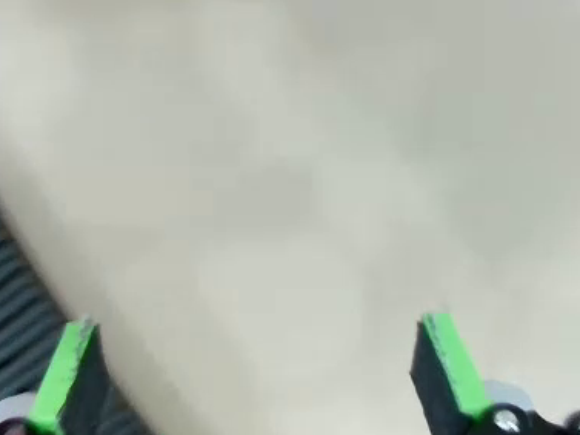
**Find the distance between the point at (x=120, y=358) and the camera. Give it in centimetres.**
26.8 centimetres.

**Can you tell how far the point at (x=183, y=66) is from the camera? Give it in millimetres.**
280 millimetres.

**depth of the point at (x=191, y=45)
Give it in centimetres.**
28.1 centimetres.

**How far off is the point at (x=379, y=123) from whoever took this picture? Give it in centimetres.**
29.4 centimetres.

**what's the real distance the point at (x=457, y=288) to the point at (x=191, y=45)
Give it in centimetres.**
19.5 centimetres.

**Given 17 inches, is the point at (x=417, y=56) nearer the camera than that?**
Yes.

